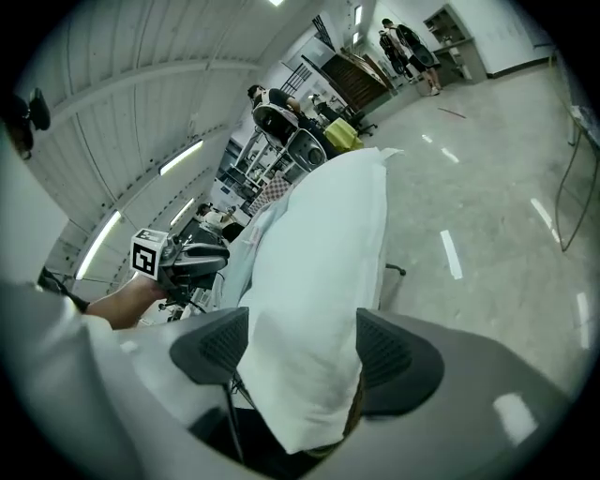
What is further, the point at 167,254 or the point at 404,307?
the point at 404,307

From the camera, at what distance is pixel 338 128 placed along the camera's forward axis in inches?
57.41

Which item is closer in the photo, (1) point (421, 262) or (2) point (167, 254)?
(2) point (167, 254)

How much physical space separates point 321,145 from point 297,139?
0.816 feet

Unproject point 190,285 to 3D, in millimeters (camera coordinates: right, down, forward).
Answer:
(-216, 91, 235)

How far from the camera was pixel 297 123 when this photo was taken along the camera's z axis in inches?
42.92

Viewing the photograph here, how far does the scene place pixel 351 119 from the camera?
2217mm

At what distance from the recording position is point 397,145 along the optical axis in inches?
55.33

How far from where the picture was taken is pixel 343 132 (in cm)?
147.8

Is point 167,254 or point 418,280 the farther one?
point 418,280

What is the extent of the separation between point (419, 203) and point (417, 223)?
18.9 cm

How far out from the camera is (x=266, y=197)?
250.0 cm

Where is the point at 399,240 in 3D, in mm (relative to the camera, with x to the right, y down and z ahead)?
(697, 1, 854)

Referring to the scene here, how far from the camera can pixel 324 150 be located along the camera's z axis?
46.17 inches

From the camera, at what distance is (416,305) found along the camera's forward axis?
22.34 inches

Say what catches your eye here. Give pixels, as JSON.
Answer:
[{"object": "white pillow", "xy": [319, 253]}]

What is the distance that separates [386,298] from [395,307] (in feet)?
0.253

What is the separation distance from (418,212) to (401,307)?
0.678m
